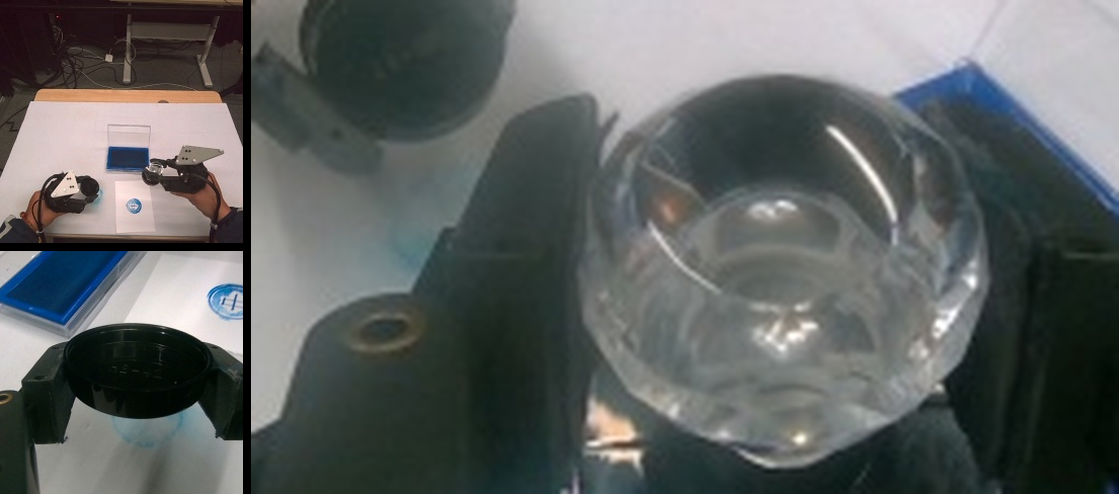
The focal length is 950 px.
(1) Depth-wise, which is further back, the surface at (x=414, y=438) or the surface at (x=994, y=347)?
Solution: surface at (x=994, y=347)
(2) The surface at (x=567, y=19) vs the surface at (x=1016, y=373): is the first one nearer the camera?
Solution: nope
(3) For this image, determine the depth of the surface at (x=375, y=255). Measure in cm. Leave out the unit.
Solution: 28.8
(4) Give the depth of the surface at (x=885, y=365) relative to the camera. Measure in cm. Leave out the unit.
Solution: 7.9
(5) Tell me the distance between the camera and the surface at (x=723, y=404). Measure in cm. Leave out the unit.
Solution: 7.9
